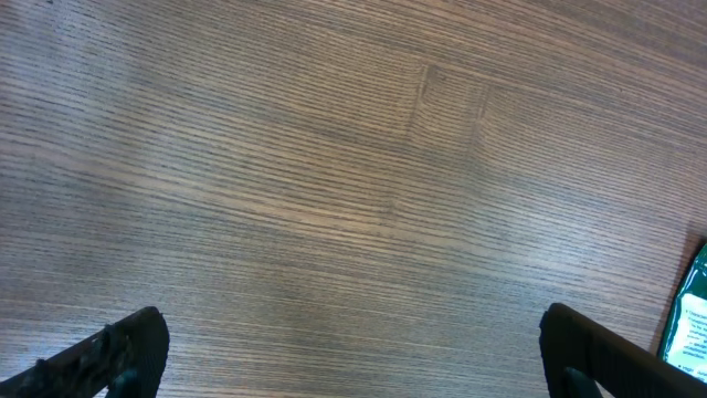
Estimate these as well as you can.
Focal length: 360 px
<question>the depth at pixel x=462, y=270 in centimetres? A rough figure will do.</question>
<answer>20 cm.</answer>
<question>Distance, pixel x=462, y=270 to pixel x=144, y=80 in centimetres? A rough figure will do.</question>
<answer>19 cm.</answer>
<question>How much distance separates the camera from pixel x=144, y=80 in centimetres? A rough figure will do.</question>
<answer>16 cm.</answer>
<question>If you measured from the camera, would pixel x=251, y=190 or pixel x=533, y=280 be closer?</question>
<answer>Pixel x=251, y=190.</answer>
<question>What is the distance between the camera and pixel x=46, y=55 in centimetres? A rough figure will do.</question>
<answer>15 cm.</answer>
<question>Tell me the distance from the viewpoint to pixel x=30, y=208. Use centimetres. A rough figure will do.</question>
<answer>16 cm.</answer>
